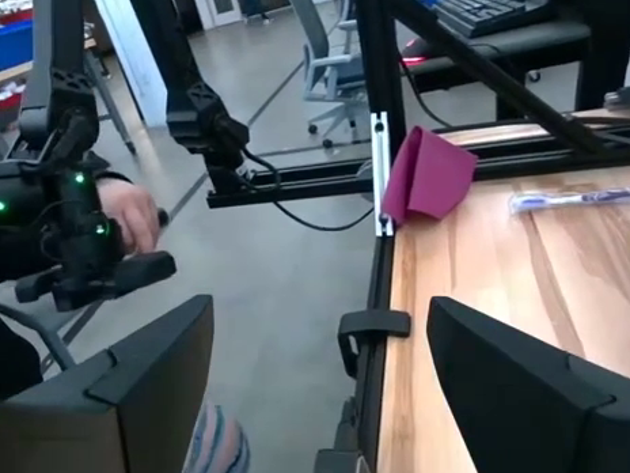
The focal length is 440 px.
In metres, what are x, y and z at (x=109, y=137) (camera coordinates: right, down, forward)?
(-2.052, -0.981, 4.238)

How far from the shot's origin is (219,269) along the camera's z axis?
2046 millimetres

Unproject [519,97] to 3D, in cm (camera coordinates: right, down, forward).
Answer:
(22.4, -15.4, 50.4)

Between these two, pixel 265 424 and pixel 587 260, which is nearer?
pixel 587 260

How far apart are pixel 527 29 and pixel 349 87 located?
2074mm

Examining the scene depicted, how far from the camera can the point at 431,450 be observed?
0.29 meters

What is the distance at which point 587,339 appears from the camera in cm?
34.4

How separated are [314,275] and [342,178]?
50.47 inches

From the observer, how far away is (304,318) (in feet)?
5.45

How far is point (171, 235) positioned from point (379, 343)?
2.23 meters

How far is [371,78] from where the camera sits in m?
0.52

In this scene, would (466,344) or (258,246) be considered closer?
(466,344)

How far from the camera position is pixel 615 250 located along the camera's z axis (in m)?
0.42

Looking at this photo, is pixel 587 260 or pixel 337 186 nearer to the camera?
pixel 587 260

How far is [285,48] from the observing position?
16.648ft

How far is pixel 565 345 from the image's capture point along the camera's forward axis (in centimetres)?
34.3

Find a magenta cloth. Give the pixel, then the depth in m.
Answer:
[429,176], 0.502 m

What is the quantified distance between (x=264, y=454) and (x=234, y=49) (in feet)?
16.23
